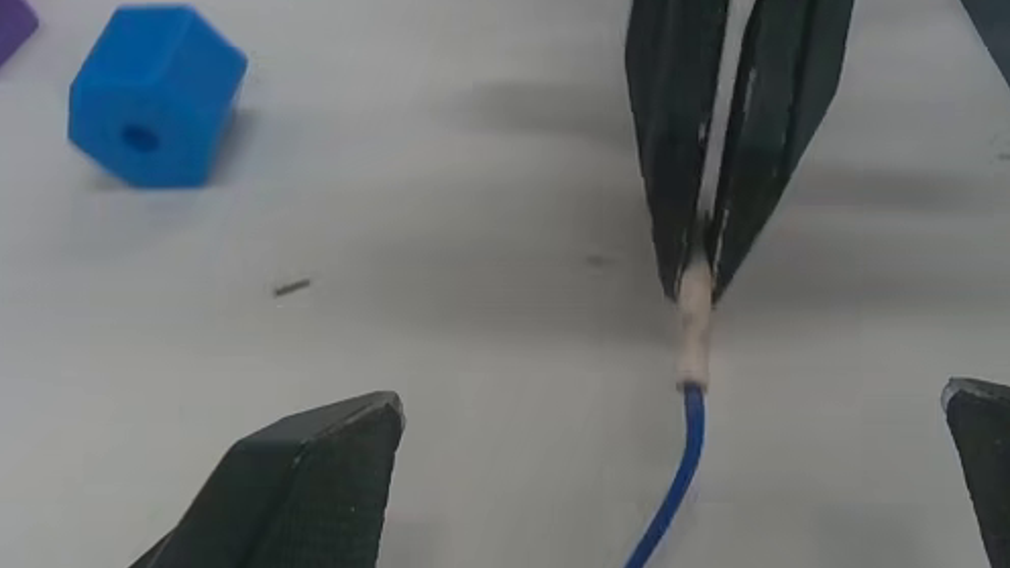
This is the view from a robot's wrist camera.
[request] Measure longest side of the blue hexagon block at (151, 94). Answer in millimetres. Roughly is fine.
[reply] 41
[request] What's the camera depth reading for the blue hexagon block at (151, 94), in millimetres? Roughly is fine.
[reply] 167
